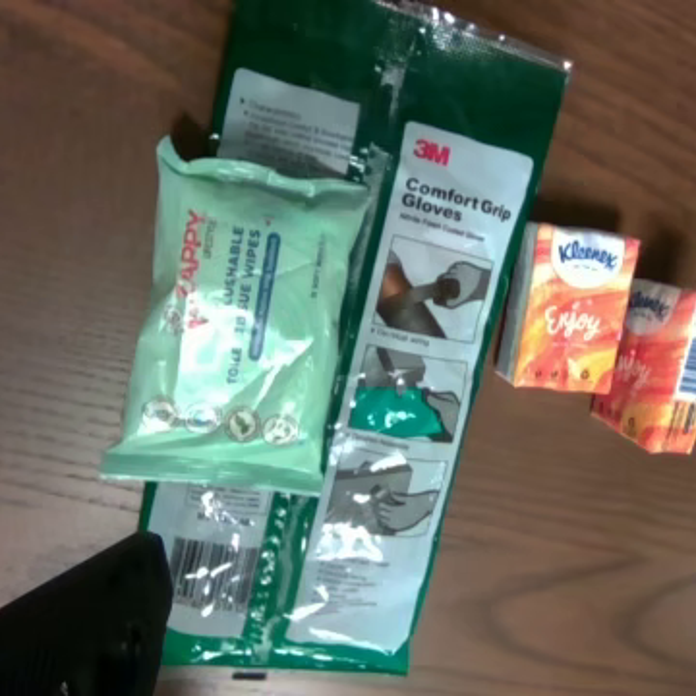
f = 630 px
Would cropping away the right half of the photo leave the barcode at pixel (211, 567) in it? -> Yes.
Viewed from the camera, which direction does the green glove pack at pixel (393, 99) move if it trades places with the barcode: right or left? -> Left.
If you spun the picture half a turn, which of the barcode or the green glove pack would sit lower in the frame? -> The green glove pack.
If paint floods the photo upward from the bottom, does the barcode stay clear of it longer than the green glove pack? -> No.
